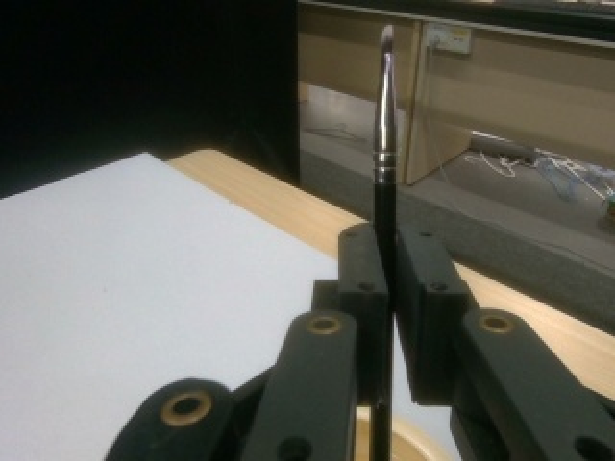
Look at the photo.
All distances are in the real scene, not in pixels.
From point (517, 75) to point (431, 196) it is 0.552 m.
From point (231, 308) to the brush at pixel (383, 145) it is 0.266 m.
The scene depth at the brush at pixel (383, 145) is 0.097 m.
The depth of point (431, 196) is 1.576 m.
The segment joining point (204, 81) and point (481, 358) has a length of 1.108 m.
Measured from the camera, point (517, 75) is 1.136 m away.
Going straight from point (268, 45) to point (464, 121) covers 0.673 m.
